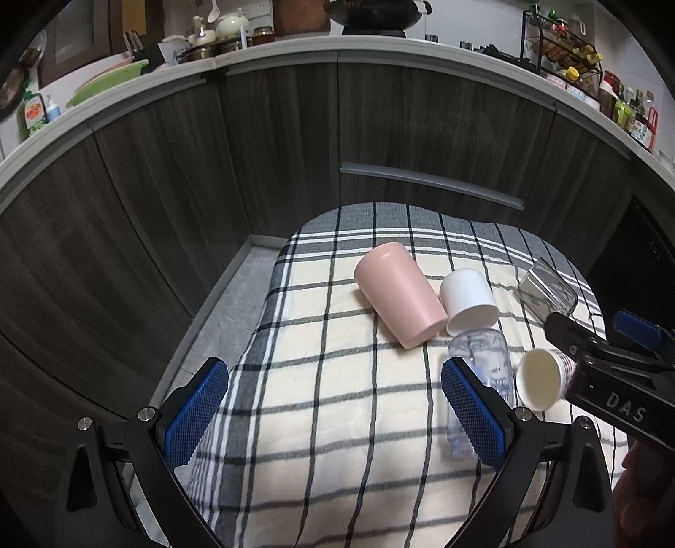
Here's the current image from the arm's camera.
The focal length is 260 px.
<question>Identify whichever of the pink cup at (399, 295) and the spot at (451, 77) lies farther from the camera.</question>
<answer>the spot at (451, 77)</answer>
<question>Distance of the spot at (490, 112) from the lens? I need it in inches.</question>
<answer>It's roughly 18.2 in from the lens.</answer>
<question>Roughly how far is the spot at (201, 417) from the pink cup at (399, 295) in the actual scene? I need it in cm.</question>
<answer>About 22.2 cm, straight-line.</answer>
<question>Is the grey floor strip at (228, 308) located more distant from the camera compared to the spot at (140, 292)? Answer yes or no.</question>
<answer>yes</answer>
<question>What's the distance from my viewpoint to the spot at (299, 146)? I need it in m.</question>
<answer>Somewhere near 0.700 m.</answer>
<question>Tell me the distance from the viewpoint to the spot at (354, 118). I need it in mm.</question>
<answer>The spot at (354, 118) sits about 595 mm away.</answer>
